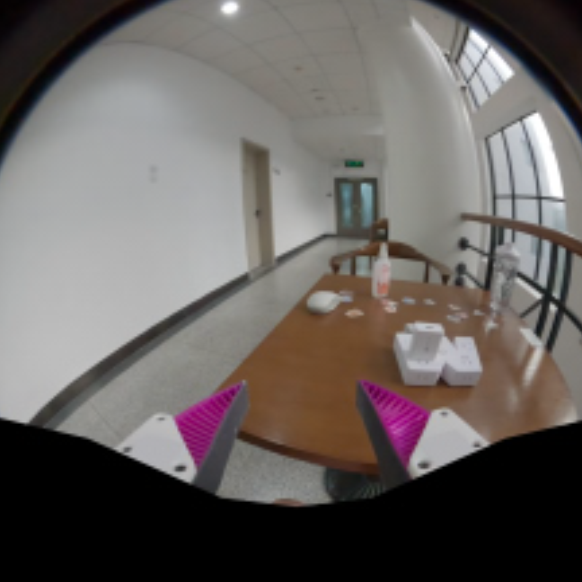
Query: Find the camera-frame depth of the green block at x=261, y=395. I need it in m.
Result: not in frame
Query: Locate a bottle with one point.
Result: x=381, y=273
